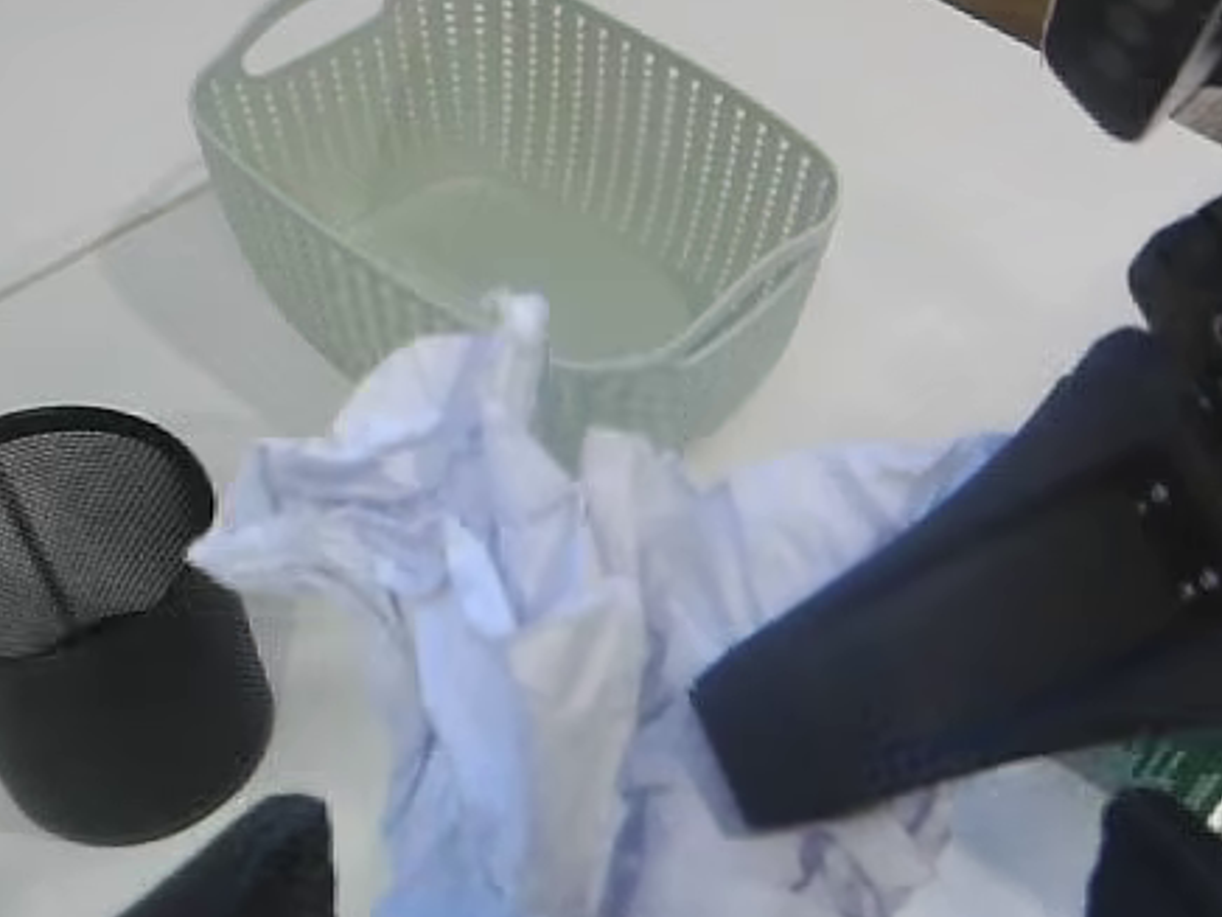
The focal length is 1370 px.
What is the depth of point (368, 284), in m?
0.45
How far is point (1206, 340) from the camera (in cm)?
17.5
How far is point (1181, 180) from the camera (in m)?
0.64
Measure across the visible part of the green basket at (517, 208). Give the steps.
Actual size ≈ 22.7 cm
Edges: (193, 81), (799, 319)
Size in pixels = √((799 − 193)² + (319 − 81)²) = 651 px
